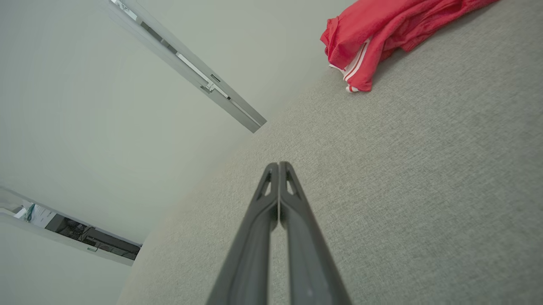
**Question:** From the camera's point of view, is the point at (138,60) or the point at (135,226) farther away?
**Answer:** point at (135,226)

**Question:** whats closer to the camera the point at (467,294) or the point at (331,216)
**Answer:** point at (467,294)

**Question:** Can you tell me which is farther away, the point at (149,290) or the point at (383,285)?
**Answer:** point at (149,290)

